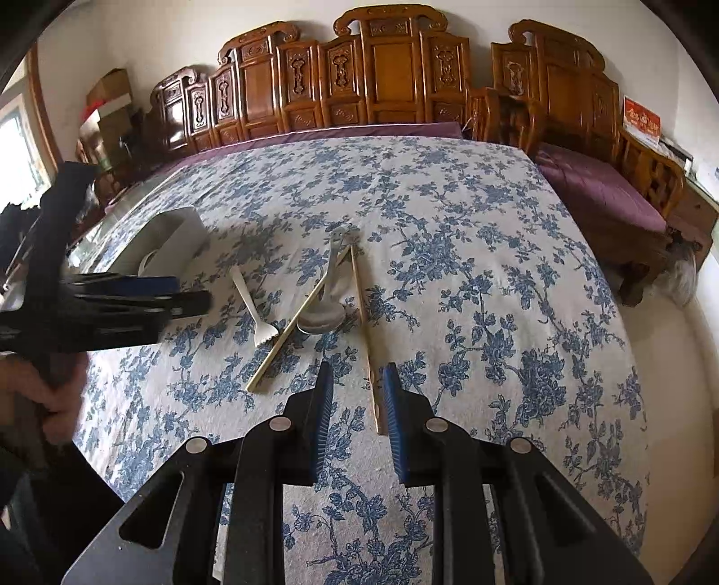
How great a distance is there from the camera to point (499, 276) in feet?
0.848

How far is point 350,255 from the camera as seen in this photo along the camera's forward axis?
0.302 m

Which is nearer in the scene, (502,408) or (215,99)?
(502,408)

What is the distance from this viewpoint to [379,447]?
6.75 inches

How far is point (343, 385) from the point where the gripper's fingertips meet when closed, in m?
0.082

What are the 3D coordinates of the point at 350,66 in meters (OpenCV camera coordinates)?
(-0.035, -1.080, 0.919)

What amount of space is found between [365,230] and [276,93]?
128.4cm

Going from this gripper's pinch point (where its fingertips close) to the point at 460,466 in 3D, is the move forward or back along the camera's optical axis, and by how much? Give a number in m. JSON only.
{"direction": "back", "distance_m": 0.071}

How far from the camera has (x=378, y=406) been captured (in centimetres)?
19.2

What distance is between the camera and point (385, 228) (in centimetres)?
32.8

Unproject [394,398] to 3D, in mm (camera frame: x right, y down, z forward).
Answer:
(14, 35, 98)

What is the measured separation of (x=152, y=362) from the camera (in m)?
0.236

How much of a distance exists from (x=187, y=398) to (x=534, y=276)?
366 millimetres

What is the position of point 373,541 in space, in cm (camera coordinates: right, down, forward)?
(1.0, 15.2, 12.8)

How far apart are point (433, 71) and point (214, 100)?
3.942ft

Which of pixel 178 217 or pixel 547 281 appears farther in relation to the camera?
pixel 178 217

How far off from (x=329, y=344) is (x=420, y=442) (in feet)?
0.541

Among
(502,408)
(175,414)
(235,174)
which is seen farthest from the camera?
(235,174)

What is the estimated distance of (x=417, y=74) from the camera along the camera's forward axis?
87.7cm

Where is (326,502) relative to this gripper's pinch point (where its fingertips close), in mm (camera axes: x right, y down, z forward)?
(-22, 96, 20)

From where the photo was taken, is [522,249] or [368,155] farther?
[368,155]

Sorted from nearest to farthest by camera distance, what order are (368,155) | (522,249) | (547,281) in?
(547,281) < (522,249) < (368,155)

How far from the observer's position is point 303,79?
99.3cm

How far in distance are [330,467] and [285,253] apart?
0.793 ft

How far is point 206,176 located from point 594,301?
2.708ft

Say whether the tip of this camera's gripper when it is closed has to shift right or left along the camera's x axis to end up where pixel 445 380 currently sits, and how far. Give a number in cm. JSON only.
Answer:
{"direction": "right", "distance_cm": 6.5}

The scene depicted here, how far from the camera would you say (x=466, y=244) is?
0.296 metres
